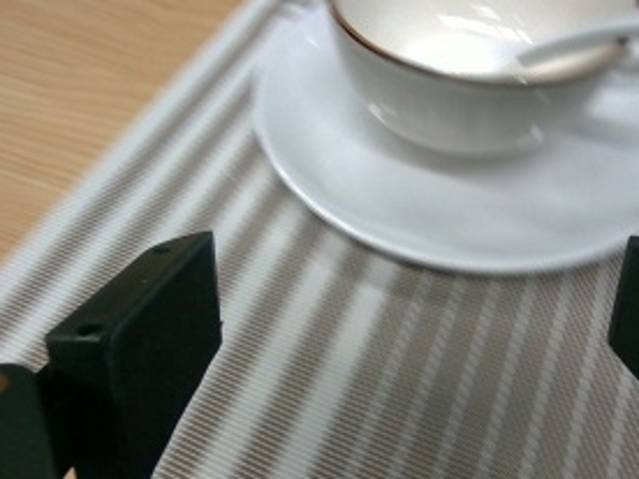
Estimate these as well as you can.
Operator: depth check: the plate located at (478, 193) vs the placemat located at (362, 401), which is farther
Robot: plate
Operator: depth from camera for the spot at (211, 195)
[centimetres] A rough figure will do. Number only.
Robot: 23
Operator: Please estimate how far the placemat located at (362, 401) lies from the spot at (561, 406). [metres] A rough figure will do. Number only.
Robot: 0.07
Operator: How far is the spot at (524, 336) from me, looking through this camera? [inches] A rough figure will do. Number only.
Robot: 7
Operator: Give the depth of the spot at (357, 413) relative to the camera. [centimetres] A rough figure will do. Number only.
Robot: 17
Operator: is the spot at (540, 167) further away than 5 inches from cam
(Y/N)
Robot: Y
